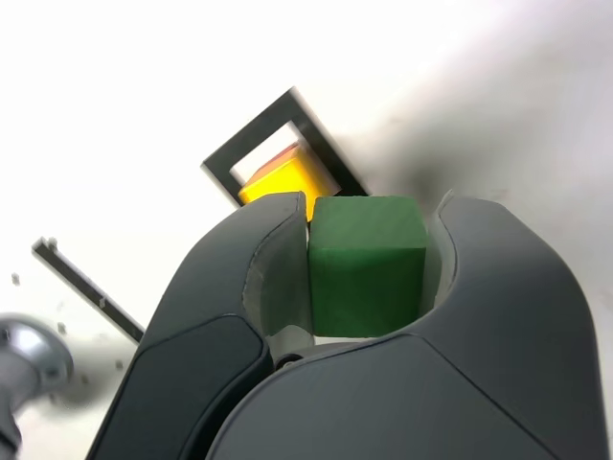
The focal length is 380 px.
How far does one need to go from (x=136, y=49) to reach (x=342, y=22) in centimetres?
15.4

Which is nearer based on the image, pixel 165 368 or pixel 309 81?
pixel 165 368

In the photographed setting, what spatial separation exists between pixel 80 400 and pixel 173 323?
46.0 cm

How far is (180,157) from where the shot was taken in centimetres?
30.8

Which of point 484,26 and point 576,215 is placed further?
point 576,215

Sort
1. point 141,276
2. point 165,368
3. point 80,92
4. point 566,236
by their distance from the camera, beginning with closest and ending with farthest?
1. point 165,368
2. point 80,92
3. point 566,236
4. point 141,276

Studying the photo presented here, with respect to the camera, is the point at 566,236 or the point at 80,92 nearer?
the point at 80,92

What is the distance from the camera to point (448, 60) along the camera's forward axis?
26.8 centimetres

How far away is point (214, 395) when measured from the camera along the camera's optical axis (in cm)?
6.1

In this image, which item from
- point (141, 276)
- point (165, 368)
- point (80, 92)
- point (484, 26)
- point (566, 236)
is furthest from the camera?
point (141, 276)

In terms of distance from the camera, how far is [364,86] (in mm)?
278

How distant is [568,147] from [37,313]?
51.2 cm

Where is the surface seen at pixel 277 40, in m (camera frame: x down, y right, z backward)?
(-0.137, -0.019, -0.269)

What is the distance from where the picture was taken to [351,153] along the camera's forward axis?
29.9 centimetres

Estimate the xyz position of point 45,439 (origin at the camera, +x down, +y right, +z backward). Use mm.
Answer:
(260, -321, -461)

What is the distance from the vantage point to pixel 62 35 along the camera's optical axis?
27.7 cm

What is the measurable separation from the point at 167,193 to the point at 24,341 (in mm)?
231

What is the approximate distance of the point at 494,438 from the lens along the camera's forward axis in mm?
48

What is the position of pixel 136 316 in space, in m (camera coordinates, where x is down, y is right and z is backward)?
(0.087, -0.169, -0.377)

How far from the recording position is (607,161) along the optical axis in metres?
0.289

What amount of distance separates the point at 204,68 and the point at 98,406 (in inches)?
15.67

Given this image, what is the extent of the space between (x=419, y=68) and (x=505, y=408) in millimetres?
268

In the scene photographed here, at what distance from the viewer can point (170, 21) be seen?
268 millimetres
